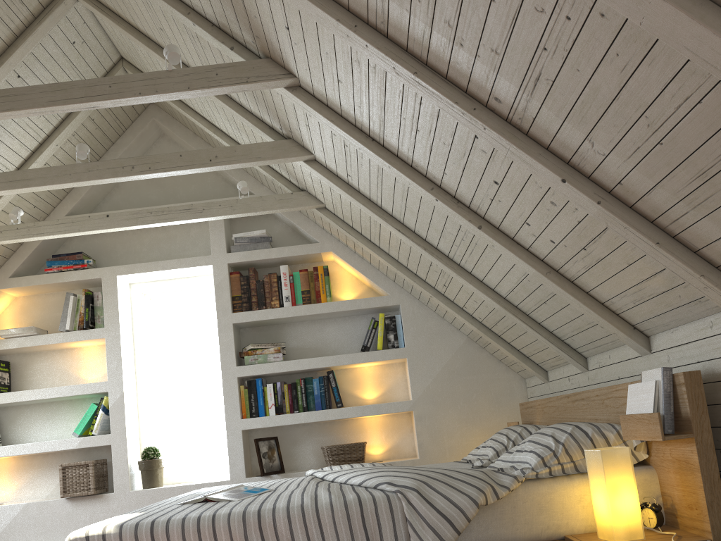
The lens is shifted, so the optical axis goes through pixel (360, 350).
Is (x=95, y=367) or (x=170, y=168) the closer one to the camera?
(x=170, y=168)

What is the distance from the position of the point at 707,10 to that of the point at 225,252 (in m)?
3.25

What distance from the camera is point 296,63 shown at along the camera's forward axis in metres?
2.05

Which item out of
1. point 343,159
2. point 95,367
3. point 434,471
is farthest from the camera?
point 95,367

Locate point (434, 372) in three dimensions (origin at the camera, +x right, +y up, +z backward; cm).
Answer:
(45, -13, -374)

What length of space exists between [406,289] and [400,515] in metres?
2.15

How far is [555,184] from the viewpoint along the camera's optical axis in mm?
1546

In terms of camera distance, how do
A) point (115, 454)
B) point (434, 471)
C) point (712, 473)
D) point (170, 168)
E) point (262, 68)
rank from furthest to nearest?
1. point (115, 454)
2. point (170, 168)
3. point (262, 68)
4. point (434, 471)
5. point (712, 473)

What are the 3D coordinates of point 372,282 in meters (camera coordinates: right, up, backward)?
(0.08, 0.42, -3.84)

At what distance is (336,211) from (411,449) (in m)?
1.54

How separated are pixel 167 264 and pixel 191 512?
7.46ft

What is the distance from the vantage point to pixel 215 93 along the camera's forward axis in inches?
85.8

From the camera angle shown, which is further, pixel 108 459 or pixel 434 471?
pixel 108 459

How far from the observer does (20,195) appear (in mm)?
3594

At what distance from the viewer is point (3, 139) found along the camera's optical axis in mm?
3224

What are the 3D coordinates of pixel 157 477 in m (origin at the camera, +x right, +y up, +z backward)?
(-1.23, -0.77, -3.74)

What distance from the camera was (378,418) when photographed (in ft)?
12.8

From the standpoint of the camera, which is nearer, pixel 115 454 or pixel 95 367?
pixel 115 454

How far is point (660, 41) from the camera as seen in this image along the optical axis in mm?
1033

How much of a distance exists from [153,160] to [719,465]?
97.2 inches

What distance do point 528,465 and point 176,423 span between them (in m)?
2.68

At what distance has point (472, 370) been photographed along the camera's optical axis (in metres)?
3.74

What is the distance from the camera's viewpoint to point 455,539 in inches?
68.4
